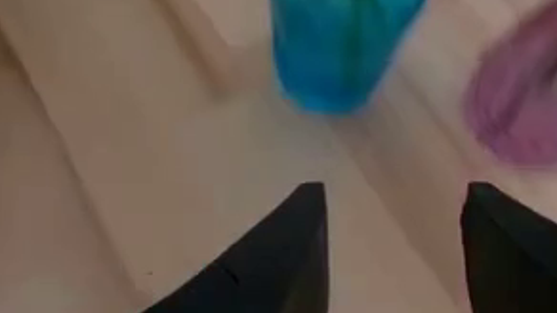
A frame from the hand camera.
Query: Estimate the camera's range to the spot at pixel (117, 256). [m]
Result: About 0.276 meters.
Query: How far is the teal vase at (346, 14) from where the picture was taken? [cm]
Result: Maybe 24.6 centimeters.
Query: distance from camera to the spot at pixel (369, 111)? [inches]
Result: Somewhere near 12.4 inches.
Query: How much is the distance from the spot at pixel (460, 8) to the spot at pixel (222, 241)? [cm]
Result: That's roughly 19.4 centimeters.
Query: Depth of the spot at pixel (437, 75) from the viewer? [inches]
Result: Estimated at 13.0 inches.
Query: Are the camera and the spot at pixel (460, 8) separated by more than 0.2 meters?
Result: Yes.
